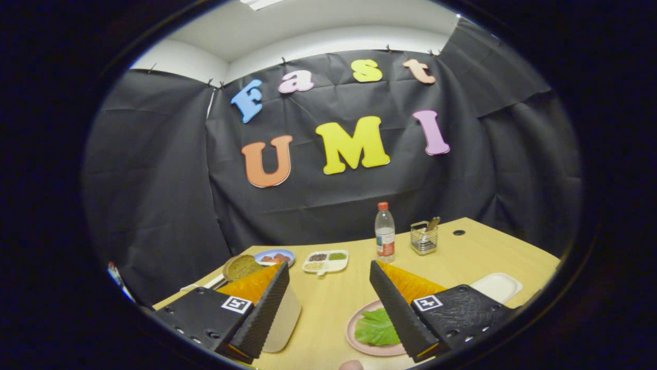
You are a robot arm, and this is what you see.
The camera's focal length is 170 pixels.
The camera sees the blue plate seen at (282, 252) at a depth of 669 mm.
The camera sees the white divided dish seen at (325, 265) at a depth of 524 mm.
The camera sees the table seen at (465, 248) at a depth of 392 mm.
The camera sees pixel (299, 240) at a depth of 895 mm.
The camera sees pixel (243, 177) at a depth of 900 mm.
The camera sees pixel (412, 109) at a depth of 818 mm.
